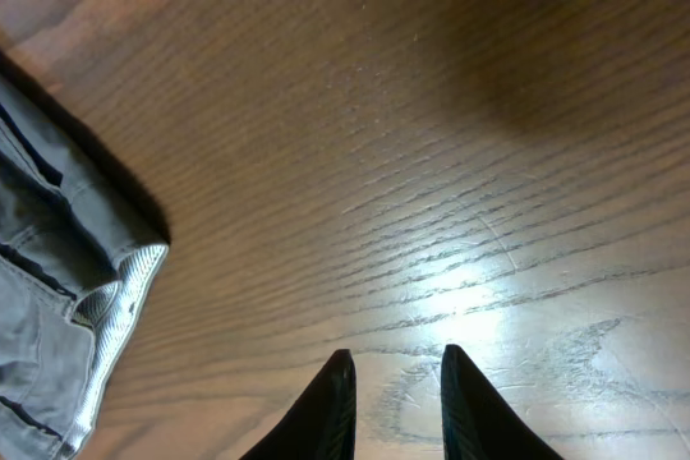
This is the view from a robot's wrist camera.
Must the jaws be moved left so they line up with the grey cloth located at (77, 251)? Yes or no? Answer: Yes
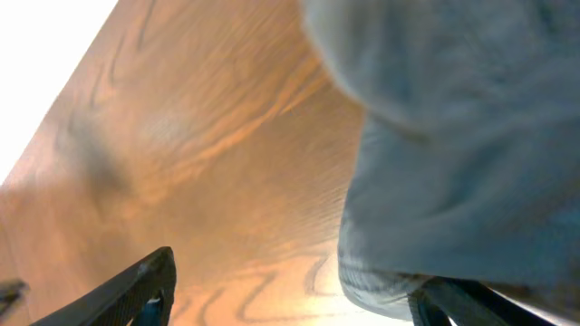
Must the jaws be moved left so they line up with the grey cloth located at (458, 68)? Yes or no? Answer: No
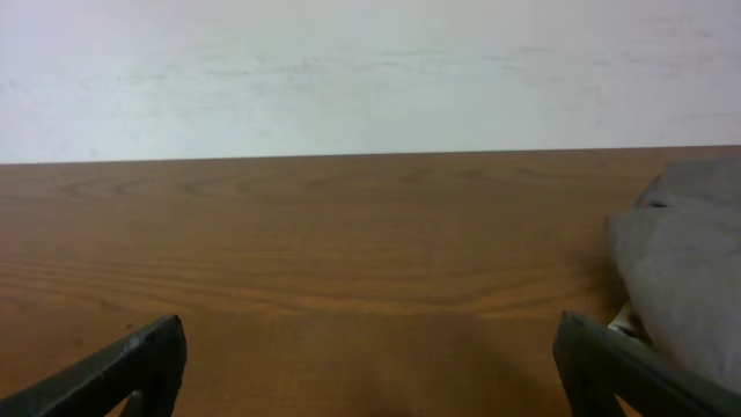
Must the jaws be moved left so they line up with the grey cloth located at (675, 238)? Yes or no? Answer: No
